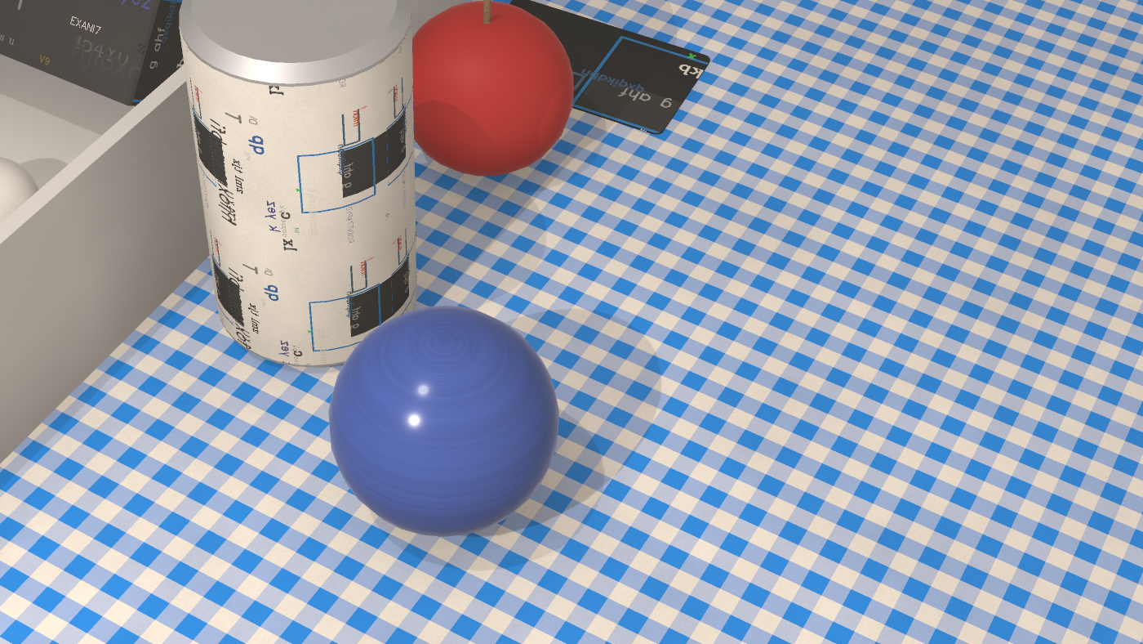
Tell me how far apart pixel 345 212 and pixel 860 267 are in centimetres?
19.2

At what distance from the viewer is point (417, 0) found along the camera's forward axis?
0.67 metres

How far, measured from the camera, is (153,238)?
56.7 centimetres

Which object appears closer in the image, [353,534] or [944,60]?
[353,534]

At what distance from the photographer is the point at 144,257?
1.856 ft

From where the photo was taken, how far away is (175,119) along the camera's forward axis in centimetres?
55.2

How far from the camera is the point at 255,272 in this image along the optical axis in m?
0.54

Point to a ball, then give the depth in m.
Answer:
(443,421), 0.479 m

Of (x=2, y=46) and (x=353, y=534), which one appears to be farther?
(x=2, y=46)

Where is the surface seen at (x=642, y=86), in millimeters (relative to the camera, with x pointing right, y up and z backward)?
(28, 91, -679)

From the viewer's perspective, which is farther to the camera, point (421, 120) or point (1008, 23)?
point (1008, 23)

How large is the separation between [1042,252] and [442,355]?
0.816 ft

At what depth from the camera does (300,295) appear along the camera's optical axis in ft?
1.77

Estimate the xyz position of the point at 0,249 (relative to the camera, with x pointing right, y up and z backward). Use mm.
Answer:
(-161, 20, -496)

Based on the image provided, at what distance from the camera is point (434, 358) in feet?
1.59

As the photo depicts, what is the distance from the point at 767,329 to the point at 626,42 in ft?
0.53

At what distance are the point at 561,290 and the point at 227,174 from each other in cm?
13.3

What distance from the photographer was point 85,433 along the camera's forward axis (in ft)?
1.79
